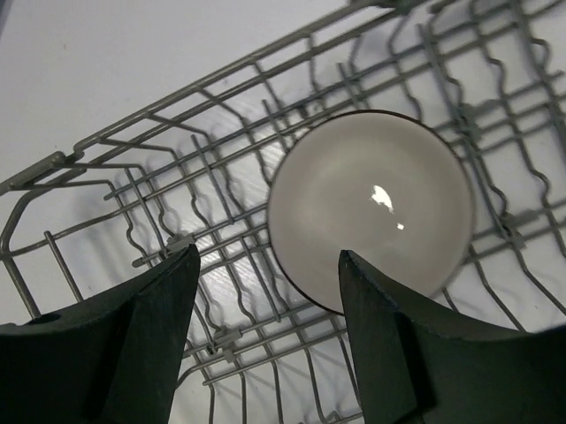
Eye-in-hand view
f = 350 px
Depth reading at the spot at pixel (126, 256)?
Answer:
Roughly 28.7cm.
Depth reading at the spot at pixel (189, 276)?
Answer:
Roughly 13.5cm.
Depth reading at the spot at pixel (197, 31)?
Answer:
Roughly 25.9cm.
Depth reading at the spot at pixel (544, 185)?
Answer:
Roughly 24.4cm.
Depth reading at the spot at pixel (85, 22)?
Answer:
Roughly 27.0cm.
